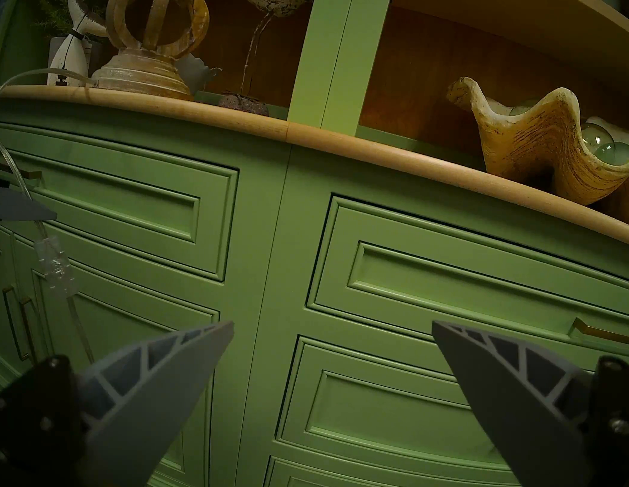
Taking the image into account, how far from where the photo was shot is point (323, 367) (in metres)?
0.363

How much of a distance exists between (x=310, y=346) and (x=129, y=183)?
296 mm

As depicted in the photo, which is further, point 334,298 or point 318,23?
point 318,23

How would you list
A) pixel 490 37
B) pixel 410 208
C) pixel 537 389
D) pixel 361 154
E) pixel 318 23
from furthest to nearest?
pixel 490 37
pixel 318 23
pixel 410 208
pixel 361 154
pixel 537 389

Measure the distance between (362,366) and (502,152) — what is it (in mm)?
399

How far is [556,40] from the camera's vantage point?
45.4 centimetres

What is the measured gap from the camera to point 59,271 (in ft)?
0.762

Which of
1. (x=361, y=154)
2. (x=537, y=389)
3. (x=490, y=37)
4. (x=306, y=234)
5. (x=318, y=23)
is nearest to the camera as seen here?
(x=537, y=389)

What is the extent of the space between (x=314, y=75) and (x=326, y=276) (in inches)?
11.07

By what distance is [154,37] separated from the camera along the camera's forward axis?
1.065 feet

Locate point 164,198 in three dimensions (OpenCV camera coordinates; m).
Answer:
(-0.177, -0.054, 0.340)

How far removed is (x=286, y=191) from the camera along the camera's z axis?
1.011 ft

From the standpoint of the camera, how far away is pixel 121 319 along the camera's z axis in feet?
1.339

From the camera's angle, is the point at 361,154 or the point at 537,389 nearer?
the point at 537,389

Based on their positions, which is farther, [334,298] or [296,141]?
[334,298]

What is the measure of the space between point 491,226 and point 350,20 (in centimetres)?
32.6

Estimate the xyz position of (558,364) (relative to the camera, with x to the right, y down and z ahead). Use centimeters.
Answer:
(6.0, 3.0, 6.0)

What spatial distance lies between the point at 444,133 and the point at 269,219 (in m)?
0.522

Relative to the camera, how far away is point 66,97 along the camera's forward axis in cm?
29.8

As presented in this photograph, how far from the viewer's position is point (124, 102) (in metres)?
0.287

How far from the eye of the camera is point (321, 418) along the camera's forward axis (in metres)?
0.392

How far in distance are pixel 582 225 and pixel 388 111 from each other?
1.655ft

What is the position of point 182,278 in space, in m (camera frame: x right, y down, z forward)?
(-0.165, 0.043, 0.363)
